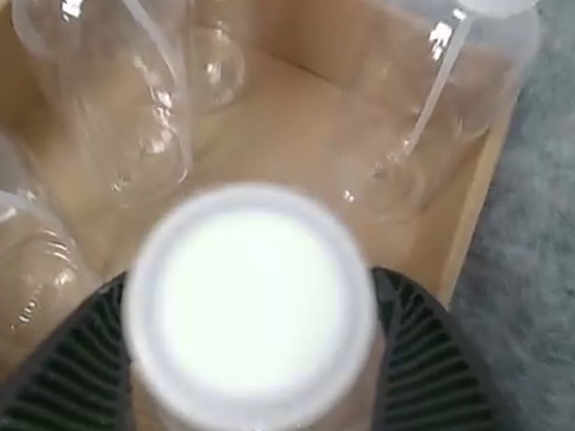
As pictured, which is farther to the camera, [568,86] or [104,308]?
[568,86]

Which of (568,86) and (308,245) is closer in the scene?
(308,245)

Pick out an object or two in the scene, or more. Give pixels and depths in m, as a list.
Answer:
- capped bottle [244, 330]: 0.104 m

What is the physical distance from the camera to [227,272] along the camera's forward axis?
10.8cm

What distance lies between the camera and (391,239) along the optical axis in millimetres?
274

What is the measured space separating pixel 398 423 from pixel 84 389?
0.149 ft

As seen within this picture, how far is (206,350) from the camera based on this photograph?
0.103m

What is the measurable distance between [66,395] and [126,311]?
1.7 centimetres

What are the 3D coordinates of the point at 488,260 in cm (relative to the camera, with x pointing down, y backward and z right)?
(2.0, -28.6, 9.0)

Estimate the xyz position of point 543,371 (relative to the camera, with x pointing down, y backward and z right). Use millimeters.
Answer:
(66, -274, 108)

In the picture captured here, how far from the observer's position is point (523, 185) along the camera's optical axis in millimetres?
302

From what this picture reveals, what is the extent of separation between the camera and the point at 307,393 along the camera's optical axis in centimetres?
10.3

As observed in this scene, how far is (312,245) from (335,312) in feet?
0.040

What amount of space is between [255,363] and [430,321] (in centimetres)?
3.1

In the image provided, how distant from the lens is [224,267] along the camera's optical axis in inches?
4.24

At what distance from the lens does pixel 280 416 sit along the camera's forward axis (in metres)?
0.102

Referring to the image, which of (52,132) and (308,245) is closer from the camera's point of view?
(308,245)

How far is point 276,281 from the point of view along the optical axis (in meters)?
0.108
